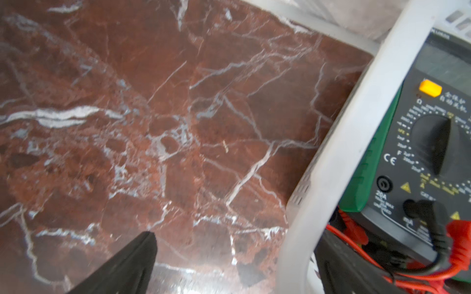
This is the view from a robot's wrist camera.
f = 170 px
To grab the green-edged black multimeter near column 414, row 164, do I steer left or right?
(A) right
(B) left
A
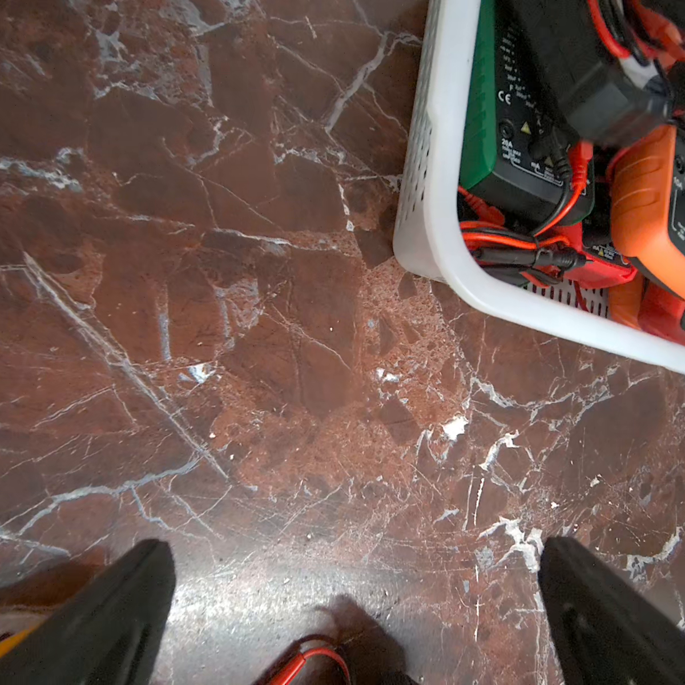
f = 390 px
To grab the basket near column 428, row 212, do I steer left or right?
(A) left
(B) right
B
